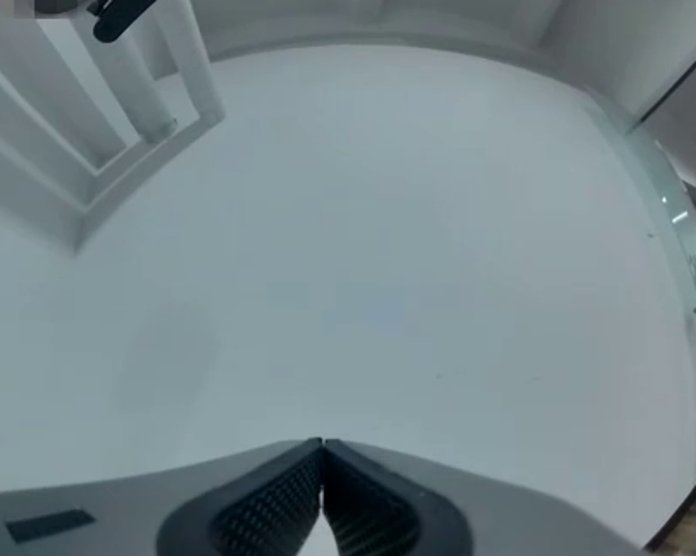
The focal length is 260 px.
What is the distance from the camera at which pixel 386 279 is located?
64.1 cm

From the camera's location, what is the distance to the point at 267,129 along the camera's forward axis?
31.56 inches

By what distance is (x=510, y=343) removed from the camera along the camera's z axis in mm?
608

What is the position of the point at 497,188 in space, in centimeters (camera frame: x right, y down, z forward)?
(47.9, -29.4, 78.1)

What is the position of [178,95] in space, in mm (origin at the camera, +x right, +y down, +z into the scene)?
(-695, -804, 876)

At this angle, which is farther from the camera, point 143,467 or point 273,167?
point 273,167

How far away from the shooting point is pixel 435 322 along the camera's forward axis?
2.010 ft

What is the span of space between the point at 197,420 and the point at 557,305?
1.007m

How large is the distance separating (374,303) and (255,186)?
1.545 ft

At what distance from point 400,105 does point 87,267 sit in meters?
1.193

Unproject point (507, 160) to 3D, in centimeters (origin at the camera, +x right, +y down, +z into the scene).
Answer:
(56.6, -42.4, 83.7)

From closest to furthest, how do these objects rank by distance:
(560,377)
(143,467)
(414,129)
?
(143,467)
(560,377)
(414,129)

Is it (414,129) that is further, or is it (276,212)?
(414,129)

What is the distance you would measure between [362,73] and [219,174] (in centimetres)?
74.7

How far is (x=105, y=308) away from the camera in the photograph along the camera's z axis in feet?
1.799

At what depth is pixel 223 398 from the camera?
1.685 feet

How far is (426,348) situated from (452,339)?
0.231 ft

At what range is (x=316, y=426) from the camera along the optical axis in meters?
0.515

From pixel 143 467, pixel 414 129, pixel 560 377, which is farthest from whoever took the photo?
pixel 414 129

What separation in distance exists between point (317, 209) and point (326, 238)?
0.307 feet

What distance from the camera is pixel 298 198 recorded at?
2.313 feet

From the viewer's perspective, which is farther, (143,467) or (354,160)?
(354,160)

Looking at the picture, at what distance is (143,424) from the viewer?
0.463 m
